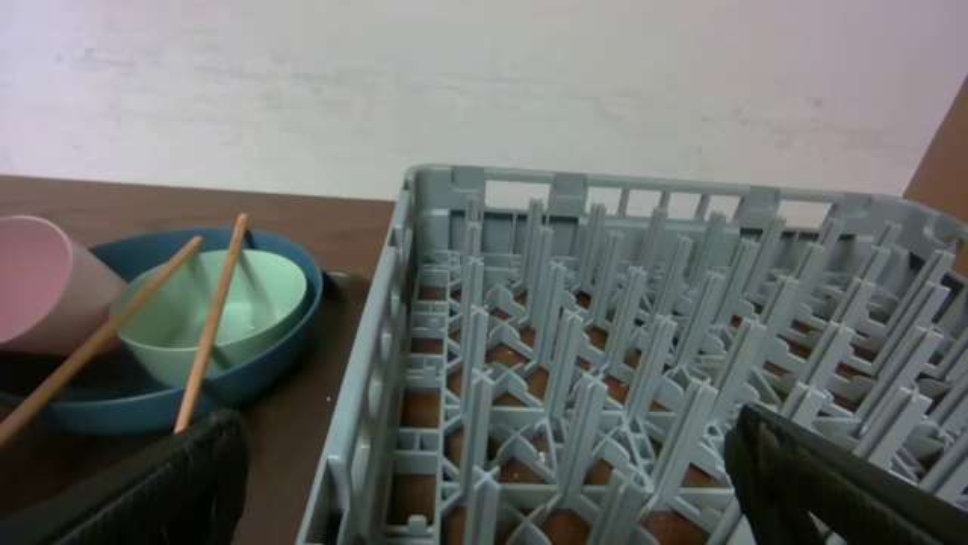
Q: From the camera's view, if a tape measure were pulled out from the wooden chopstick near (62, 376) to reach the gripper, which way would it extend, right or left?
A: Right
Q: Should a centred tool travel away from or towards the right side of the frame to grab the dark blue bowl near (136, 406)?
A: Away from
